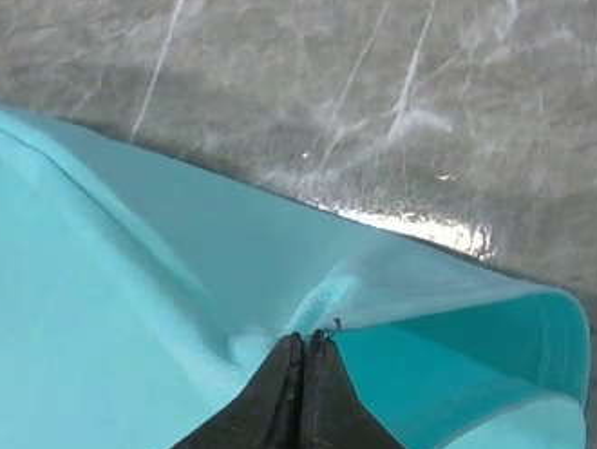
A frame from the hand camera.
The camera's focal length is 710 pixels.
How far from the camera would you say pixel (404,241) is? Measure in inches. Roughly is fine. 10in
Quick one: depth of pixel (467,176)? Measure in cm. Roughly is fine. 24cm
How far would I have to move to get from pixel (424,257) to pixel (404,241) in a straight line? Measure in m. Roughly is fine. 0.02m
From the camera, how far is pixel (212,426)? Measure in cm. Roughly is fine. 10cm
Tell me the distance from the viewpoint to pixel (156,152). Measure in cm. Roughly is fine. 31cm
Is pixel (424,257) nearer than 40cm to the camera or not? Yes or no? yes
